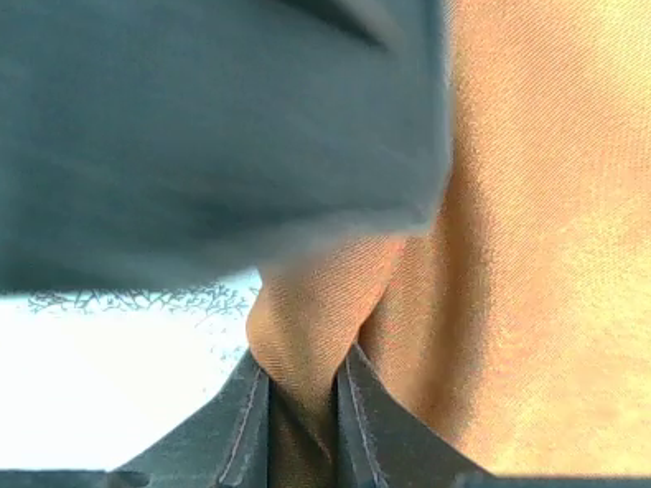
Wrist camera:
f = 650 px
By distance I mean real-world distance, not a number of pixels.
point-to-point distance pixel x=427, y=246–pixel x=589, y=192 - 1.6 in
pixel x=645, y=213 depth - 6.2 in
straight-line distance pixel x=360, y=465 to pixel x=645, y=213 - 4.4 in
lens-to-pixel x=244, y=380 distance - 4.6 in
